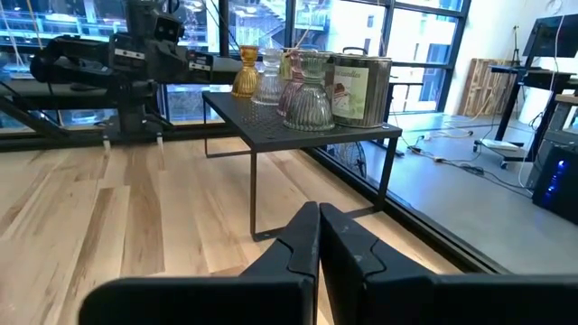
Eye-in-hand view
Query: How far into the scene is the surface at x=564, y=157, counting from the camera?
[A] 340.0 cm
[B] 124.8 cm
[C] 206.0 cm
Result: C
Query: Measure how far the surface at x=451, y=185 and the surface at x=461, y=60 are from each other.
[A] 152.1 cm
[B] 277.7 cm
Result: B
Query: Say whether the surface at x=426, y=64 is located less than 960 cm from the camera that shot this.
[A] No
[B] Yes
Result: B
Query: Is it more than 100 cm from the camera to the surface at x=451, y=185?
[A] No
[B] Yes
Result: B
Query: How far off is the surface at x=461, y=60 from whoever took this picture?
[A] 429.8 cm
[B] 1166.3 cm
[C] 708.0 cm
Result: A
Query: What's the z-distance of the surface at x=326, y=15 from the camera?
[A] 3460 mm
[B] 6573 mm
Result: A
